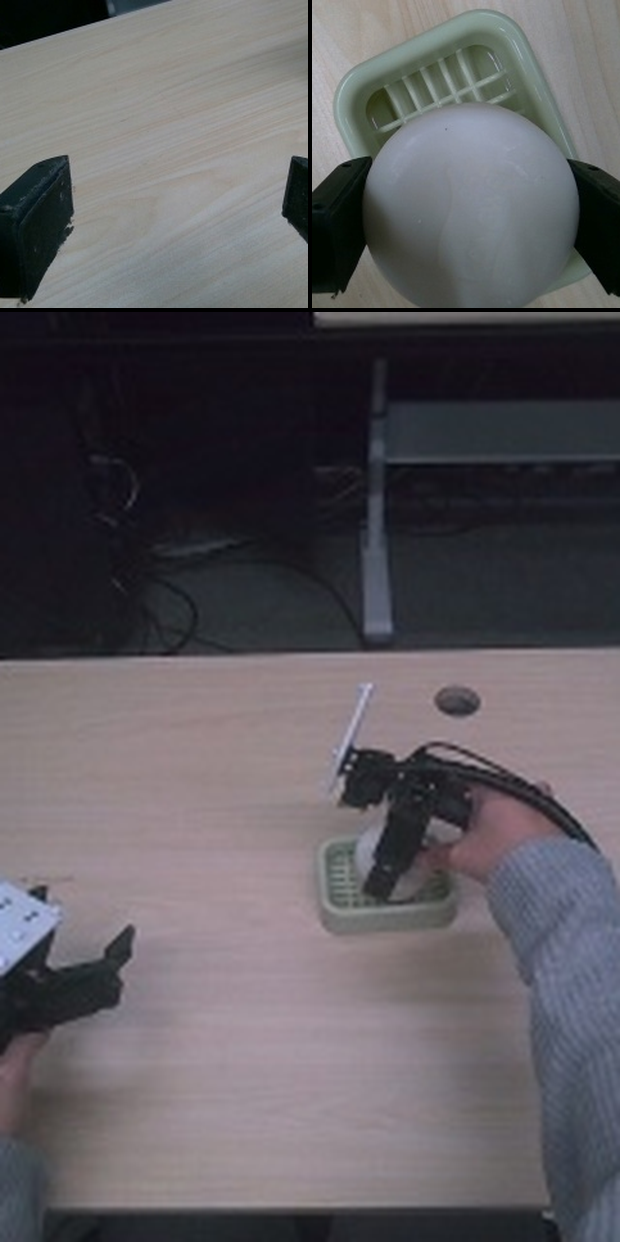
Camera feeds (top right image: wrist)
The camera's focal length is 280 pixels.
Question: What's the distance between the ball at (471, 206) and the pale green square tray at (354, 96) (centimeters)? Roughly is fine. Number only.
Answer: 7

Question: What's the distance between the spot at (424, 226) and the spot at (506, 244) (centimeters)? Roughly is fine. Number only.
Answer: 2

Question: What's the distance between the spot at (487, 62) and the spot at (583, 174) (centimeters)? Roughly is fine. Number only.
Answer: 7

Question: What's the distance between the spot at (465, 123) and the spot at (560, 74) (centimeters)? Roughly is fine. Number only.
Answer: 9

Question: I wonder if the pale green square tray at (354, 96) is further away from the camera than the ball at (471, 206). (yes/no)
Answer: yes

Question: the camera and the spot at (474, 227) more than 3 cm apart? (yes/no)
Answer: yes

